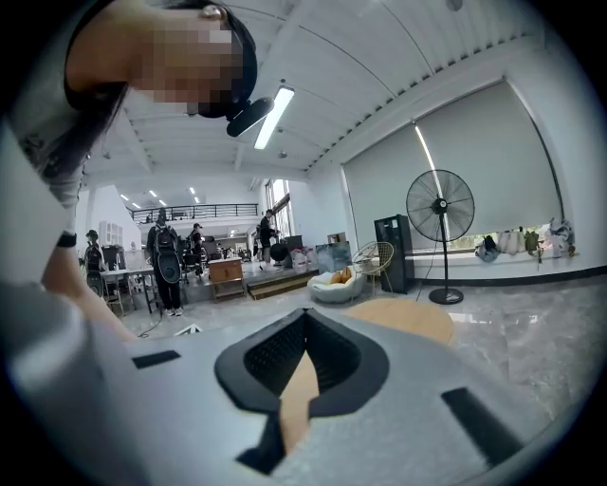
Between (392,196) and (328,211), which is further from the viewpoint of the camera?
(328,211)

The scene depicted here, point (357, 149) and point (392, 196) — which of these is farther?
point (357, 149)

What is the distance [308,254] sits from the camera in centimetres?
356.2

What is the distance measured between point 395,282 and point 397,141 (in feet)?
7.56

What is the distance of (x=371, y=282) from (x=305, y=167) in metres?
3.22

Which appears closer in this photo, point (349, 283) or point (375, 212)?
point (349, 283)

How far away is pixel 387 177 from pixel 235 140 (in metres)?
2.85

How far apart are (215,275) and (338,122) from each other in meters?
3.53

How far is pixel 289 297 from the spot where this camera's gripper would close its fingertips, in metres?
2.39

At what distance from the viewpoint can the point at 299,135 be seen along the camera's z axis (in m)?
2.37

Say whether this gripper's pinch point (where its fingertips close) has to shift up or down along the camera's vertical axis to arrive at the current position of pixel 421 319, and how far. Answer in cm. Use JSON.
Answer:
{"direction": "down", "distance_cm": 29.2}

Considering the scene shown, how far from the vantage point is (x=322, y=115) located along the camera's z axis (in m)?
1.92

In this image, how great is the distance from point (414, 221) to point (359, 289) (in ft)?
3.53

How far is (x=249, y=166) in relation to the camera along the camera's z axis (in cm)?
301.9

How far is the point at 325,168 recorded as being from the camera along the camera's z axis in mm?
3270

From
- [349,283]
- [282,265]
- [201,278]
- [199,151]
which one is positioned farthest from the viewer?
[282,265]

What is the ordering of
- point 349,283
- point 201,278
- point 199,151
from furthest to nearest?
point 201,278
point 199,151
point 349,283

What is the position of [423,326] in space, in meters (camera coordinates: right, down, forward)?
(0.465, 0.347, 0.413)

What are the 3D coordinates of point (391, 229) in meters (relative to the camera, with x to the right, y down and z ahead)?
(1.145, -0.121, 1.739)

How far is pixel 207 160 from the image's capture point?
2504 millimetres

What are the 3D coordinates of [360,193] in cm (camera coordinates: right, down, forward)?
(115.0, -94.1, 278.6)

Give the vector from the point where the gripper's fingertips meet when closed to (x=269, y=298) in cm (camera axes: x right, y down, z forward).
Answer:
(-61.7, 99.7, 222.9)

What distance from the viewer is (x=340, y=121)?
2.10m

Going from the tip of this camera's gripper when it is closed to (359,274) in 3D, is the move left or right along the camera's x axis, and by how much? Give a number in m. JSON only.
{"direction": "right", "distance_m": 0.708}

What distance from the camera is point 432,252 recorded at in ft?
5.63

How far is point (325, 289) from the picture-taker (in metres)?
1.71

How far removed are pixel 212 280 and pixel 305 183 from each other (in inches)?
133.83
